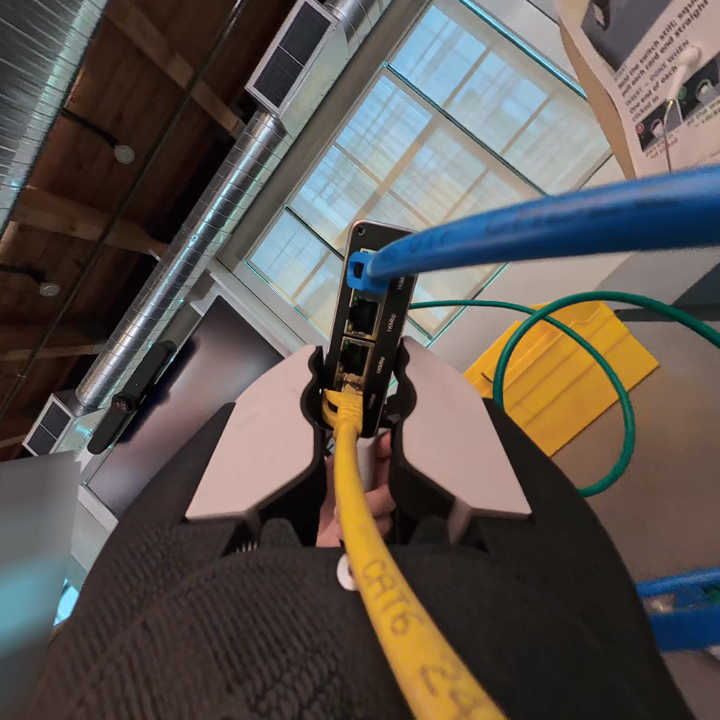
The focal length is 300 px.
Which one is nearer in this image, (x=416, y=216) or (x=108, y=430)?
(x=108, y=430)

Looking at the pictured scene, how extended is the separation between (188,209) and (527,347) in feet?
11.006

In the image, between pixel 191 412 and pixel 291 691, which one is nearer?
pixel 291 691

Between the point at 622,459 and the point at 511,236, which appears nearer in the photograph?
the point at 511,236

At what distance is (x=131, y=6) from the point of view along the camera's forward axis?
5.152 ft

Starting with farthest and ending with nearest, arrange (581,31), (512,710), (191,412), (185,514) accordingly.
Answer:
(191,412) > (581,31) > (185,514) > (512,710)

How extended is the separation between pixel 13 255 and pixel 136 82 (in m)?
1.514

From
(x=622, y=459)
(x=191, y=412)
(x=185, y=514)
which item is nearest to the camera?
(x=185, y=514)

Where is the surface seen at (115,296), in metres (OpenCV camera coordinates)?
(-2.489, -0.643, 3.073)

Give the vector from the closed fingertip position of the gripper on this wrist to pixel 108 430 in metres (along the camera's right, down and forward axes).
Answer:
(-1.478, 0.422, 1.630)

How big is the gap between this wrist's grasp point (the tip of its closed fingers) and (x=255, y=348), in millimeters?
1597

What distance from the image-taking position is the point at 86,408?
286.7 cm

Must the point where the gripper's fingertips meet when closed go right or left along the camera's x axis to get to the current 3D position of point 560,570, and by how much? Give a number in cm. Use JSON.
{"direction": "right", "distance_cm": 3.7}

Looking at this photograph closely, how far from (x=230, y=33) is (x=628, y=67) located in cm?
319.3

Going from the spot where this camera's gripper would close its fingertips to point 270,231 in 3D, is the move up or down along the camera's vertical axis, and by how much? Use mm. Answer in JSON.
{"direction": "up", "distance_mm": 1338}

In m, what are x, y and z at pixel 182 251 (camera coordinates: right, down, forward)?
(-1.452, -0.887, 2.476)

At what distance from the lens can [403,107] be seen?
109.26 inches

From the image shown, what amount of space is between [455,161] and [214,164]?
219.9 cm

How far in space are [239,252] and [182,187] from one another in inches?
27.96

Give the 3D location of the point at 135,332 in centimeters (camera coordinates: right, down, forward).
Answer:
(-199.2, -24.5, 268.1)

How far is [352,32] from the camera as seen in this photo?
2101mm

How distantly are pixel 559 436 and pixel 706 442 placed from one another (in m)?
0.131

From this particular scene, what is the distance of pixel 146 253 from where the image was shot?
2936mm

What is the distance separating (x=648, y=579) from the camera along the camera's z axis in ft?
0.658

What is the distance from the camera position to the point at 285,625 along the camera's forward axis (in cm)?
4.4

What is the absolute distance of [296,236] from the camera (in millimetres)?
3115

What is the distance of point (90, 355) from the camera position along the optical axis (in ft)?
10.641
